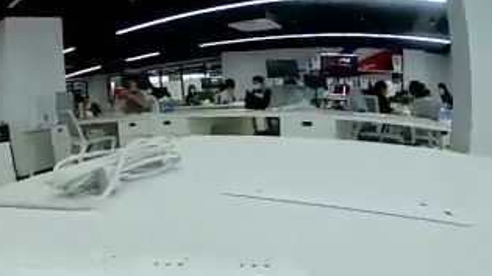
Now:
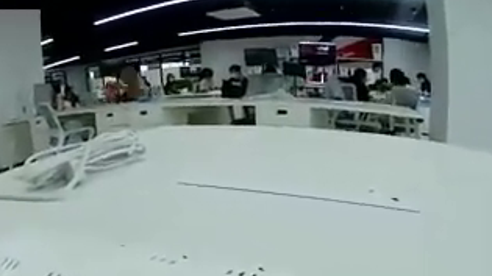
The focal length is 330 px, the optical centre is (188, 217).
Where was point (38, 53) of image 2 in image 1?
[60, 62]
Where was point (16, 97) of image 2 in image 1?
[37, 105]
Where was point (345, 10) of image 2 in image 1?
[366, 21]
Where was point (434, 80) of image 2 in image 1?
[456, 91]
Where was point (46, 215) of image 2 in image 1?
[77, 224]
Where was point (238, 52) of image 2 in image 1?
[259, 63]
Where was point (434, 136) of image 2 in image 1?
[457, 148]
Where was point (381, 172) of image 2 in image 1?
[421, 184]
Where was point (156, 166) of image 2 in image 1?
[192, 175]
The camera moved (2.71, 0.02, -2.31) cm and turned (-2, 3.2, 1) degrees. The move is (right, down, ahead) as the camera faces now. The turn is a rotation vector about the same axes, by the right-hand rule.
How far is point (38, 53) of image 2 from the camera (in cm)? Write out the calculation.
Match in image 1: (60, 62)
Lens distortion: too large to triangulate
Depth by eye: about 406.6 cm
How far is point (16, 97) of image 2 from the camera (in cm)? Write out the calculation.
Match in image 1: (37, 105)
Lens distortion: too large to triangulate
Depth by eye: about 396.2 cm
